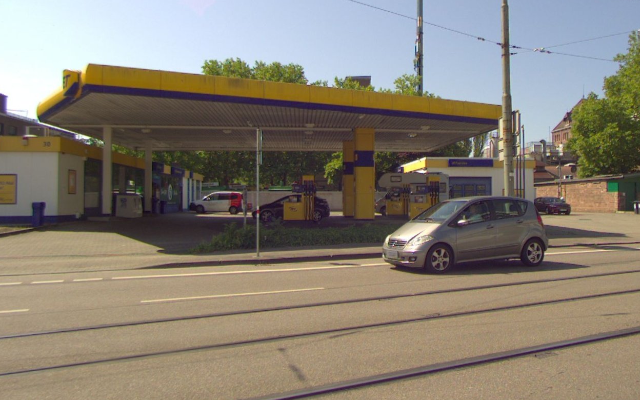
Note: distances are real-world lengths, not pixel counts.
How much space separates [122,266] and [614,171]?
5270 centimetres

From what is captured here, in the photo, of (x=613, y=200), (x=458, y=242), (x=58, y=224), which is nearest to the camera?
(x=458, y=242)

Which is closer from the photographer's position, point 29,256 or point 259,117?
point 29,256

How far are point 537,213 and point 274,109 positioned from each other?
1273cm

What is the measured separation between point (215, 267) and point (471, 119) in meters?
14.9

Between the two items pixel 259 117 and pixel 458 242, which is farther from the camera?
pixel 259 117

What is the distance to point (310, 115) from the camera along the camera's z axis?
73.8 ft

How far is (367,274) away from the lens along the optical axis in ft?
33.1

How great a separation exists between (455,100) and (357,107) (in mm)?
4732

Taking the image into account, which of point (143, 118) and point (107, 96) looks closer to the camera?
point (107, 96)

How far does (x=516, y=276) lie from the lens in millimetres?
9513

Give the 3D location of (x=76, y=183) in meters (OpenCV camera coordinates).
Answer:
(-11.24, -0.76, 23.90)

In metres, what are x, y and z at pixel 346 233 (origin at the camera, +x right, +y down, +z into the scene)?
(0.94, 1.10, 17.29)

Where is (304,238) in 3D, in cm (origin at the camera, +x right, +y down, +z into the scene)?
(-48, 122, 1674)

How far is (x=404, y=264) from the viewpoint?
11.5 metres

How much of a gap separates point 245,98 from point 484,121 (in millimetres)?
11766

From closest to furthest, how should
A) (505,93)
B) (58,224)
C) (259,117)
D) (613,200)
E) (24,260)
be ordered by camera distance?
(24,260) → (505,93) → (58,224) → (259,117) → (613,200)

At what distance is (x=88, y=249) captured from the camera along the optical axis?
15177mm

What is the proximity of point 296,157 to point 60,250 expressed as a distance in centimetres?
4690

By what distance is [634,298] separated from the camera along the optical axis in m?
7.22

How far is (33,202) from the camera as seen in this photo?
20.6m

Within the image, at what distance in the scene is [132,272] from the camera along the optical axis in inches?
430

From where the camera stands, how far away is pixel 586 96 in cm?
5437
